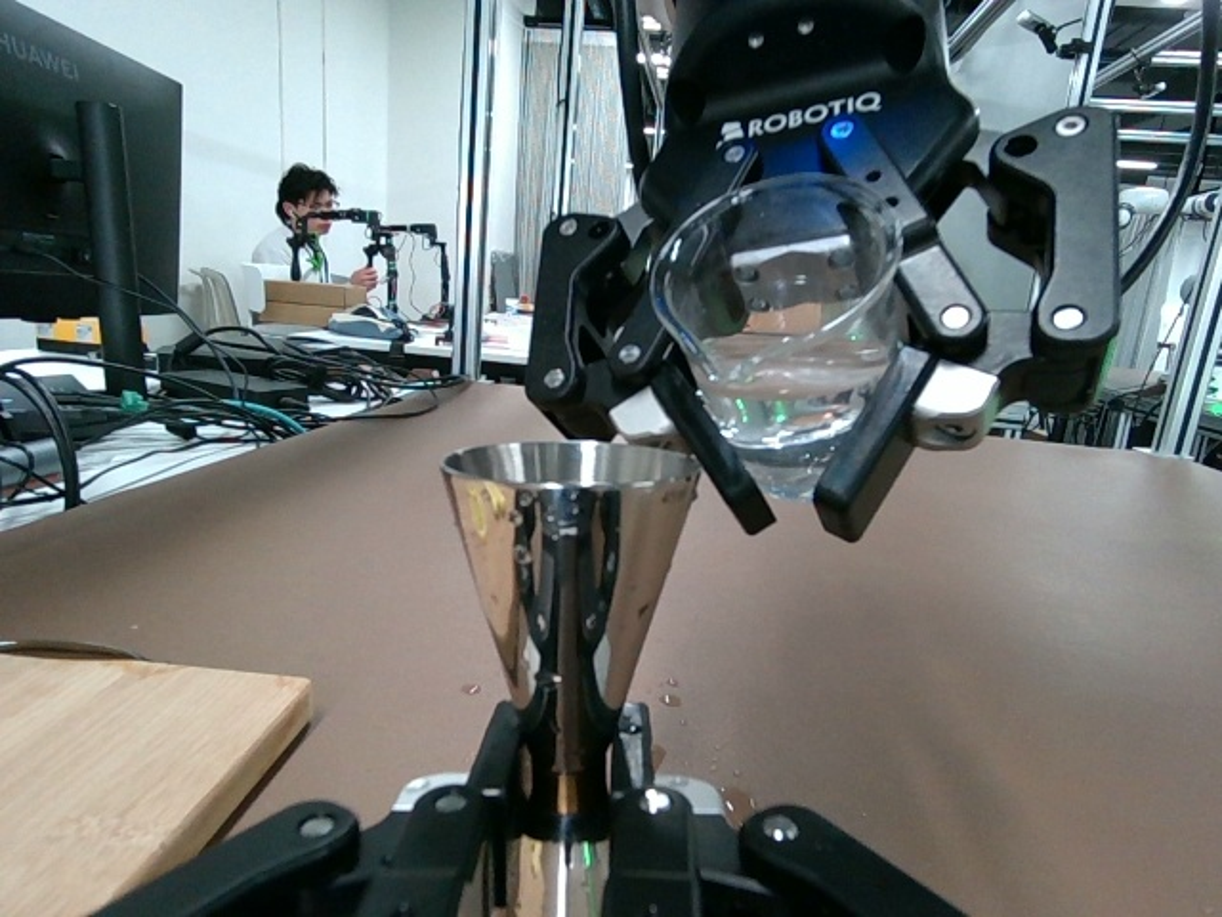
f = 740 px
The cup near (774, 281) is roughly 5 cm across.
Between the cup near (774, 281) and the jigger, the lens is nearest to the jigger.
